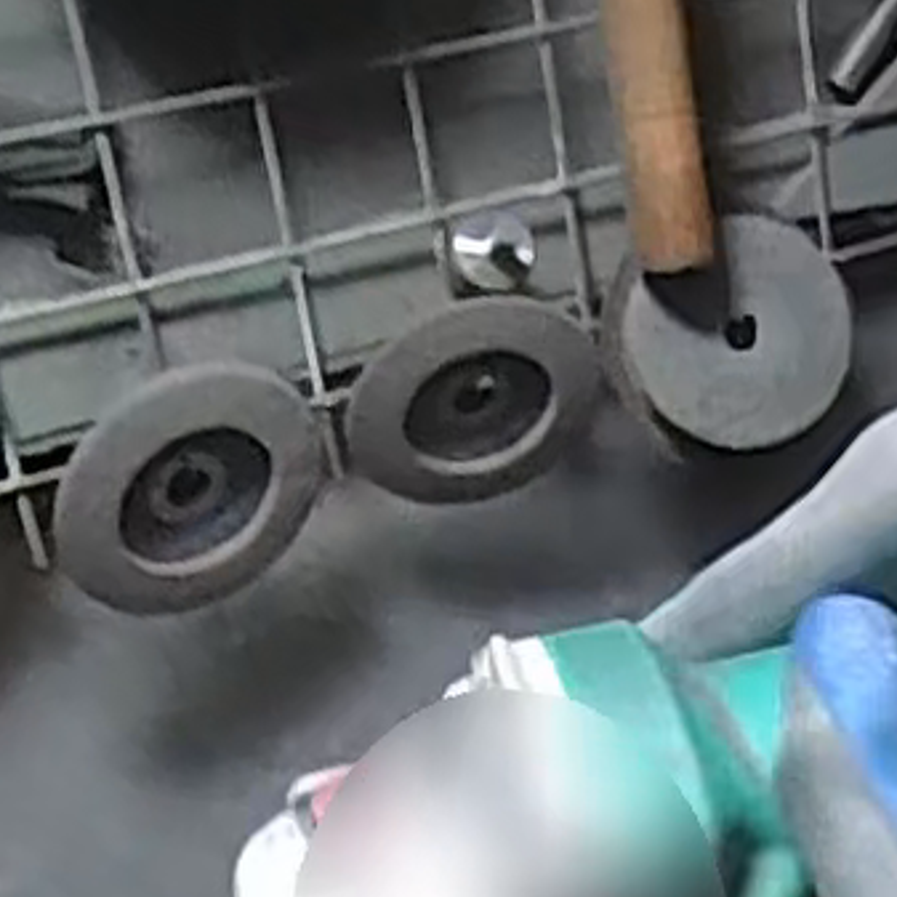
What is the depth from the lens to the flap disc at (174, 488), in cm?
62.1
